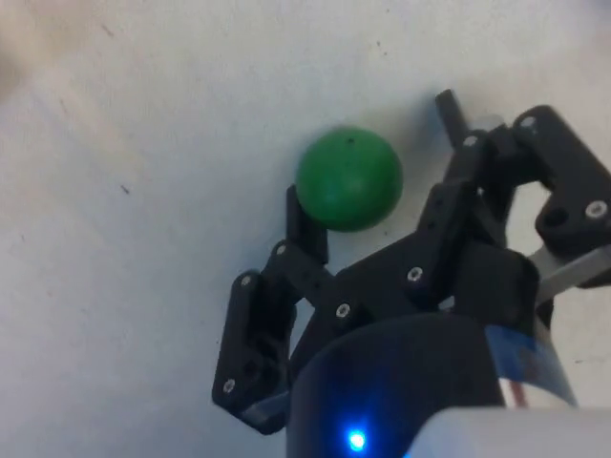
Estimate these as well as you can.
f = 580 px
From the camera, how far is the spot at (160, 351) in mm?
327 mm.
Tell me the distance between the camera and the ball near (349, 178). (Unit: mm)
221 mm.
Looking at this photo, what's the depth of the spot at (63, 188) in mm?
258 mm.
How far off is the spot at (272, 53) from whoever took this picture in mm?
228 mm.
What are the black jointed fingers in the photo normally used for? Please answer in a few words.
Gripping and holding objects
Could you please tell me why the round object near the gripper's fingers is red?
The round object is actually green, not red.
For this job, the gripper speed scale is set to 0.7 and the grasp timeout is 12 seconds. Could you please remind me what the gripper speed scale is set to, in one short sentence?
The gripper speed scale is set to 0.7.
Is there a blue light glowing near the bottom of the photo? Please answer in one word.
Yes
